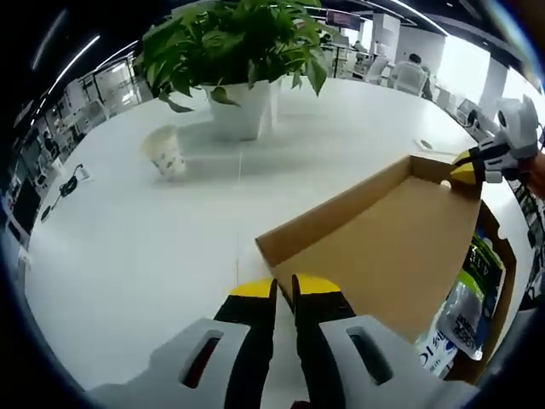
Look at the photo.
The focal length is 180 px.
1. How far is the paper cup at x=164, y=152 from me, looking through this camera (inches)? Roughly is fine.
10 in
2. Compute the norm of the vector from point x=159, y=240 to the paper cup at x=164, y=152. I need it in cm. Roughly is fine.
14 cm
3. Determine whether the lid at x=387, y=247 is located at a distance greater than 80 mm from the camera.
Yes
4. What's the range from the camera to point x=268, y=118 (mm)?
333 mm
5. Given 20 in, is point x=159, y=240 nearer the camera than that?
Yes
